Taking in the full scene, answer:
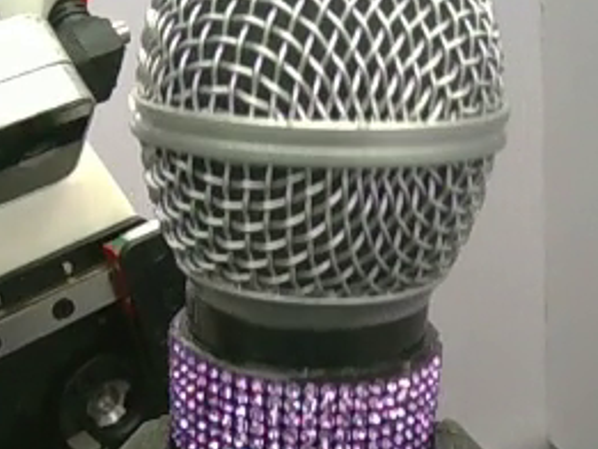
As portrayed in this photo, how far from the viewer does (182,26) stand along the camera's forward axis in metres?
0.10

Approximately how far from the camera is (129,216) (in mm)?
241

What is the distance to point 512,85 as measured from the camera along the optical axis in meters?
0.90

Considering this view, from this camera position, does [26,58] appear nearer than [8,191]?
Yes

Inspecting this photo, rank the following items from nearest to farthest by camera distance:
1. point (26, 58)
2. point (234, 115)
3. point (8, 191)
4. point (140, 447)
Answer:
point (234, 115)
point (140, 447)
point (26, 58)
point (8, 191)

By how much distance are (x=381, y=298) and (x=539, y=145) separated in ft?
2.84

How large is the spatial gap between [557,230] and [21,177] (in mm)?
808

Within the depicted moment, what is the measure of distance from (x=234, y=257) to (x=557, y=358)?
964 millimetres

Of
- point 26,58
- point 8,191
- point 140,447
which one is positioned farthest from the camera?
point 8,191

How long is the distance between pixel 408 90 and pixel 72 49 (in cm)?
12.4

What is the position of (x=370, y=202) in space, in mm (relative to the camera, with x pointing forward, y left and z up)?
(100, -8, 2)

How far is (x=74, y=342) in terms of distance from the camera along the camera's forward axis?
0.23 m

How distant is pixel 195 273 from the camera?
112mm

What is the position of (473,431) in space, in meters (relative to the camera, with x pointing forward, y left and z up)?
(1.034, -0.205, -0.244)

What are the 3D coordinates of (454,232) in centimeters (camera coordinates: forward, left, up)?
(11.0, -1.9, -0.1)

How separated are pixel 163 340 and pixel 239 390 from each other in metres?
0.13

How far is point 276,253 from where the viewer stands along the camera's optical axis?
0.10 metres

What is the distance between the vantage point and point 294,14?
0.10 m

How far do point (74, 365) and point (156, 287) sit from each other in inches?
1.20

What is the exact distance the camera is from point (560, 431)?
3.414 ft

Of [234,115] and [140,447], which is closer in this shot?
[234,115]

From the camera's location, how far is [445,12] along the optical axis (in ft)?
0.33
